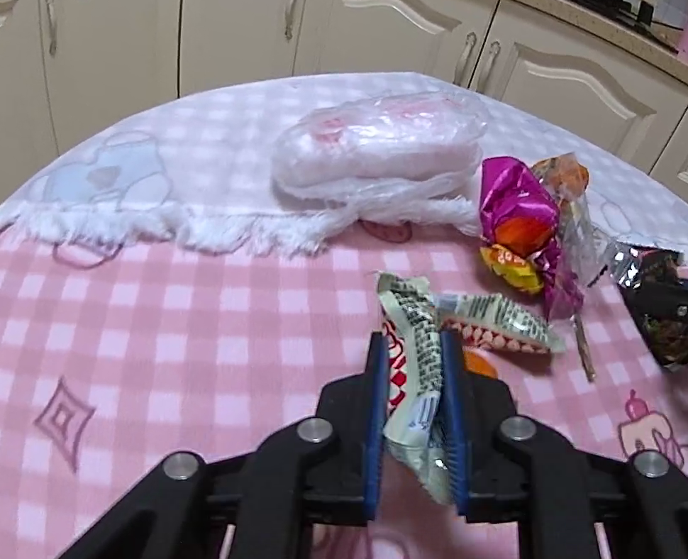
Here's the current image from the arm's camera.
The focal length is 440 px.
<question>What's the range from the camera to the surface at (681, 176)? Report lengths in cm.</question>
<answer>65.1</answer>
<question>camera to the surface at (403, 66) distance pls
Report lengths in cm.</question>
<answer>81.3</answer>
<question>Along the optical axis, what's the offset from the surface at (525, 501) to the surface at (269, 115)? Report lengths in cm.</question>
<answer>21.1</answer>
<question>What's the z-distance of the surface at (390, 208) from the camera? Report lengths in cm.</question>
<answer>20.1</answer>
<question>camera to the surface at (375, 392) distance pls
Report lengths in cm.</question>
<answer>9.6</answer>
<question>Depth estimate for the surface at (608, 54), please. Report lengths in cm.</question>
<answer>59.5</answer>
